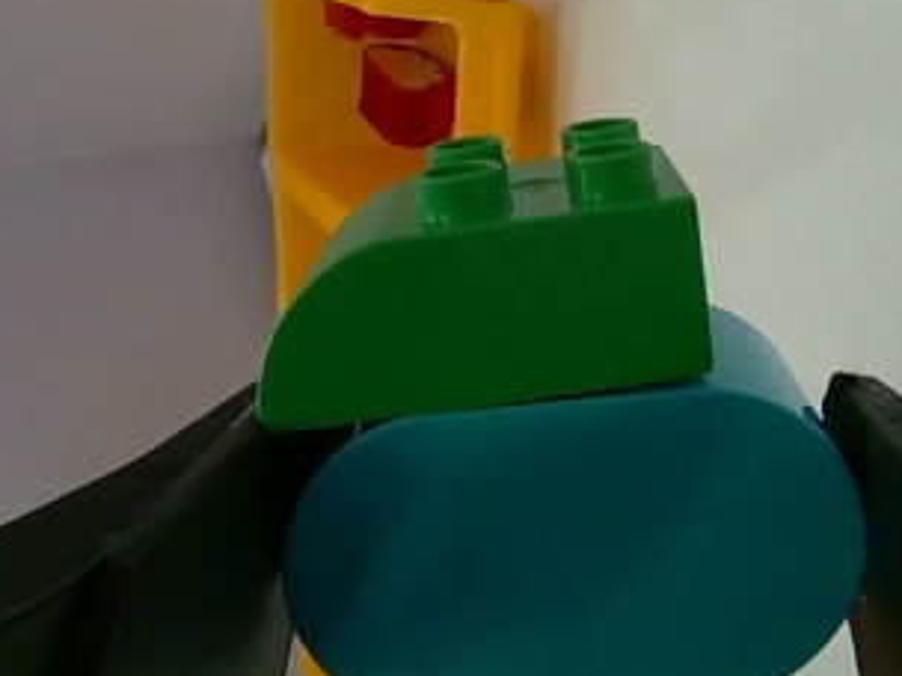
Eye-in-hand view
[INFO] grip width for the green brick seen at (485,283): 4.2 centimetres
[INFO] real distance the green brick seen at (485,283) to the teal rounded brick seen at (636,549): 3.4 centimetres
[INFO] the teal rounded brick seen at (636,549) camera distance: 12.5 centimetres
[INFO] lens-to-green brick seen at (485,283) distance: 11.9 centimetres
